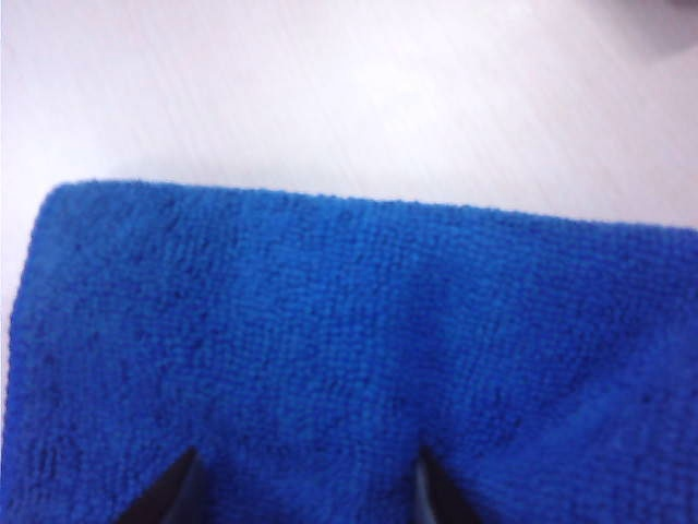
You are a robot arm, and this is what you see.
the spot at (170,477) distance from the rag @ (349,329): 42 mm.
point-to-point distance the spot at (569,261)–the spot at (435,43): 65 mm.
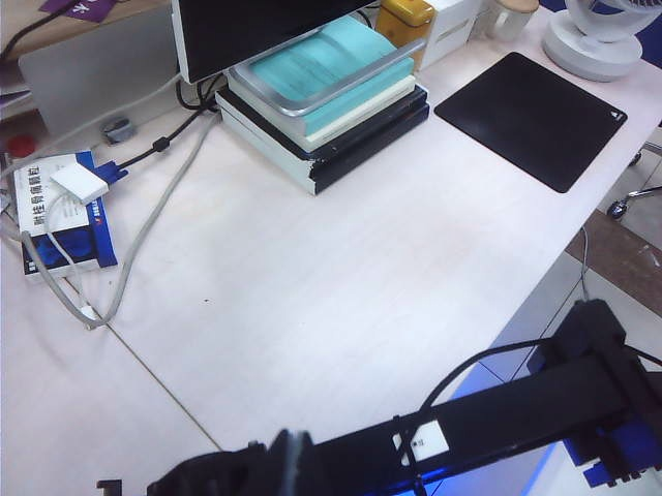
the black mat @ (532,114) distance from the books @ (332,98): 436 mm.
point-to-point distance the spot at (468,63)–the spot at (518,42): 180 mm.
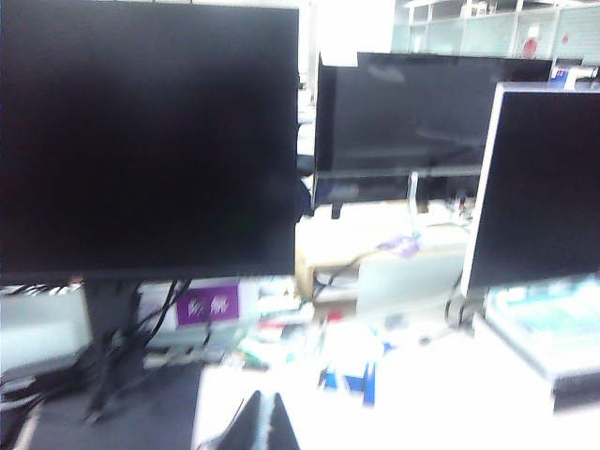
the spot at (350,384) distance from the table @ (422,412): 121 mm.
point-to-point distance the spot at (143,215)–the spot at (23,65): 189 mm.
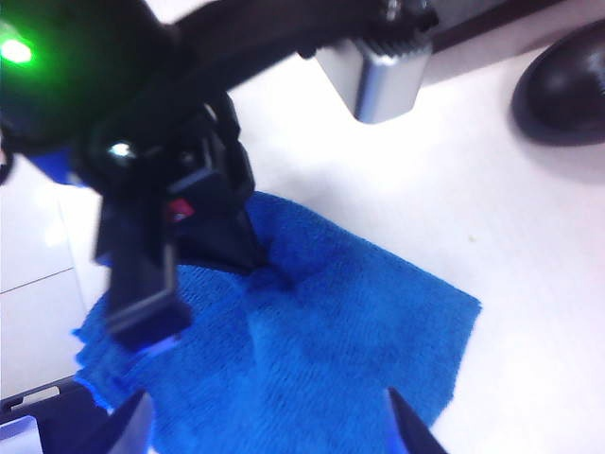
the spot at (158,375) distance from the black computer mouse @ (566,86): 238 mm.
point-to-point distance the spot at (337,362)–the spot at (170,432): 81 mm.
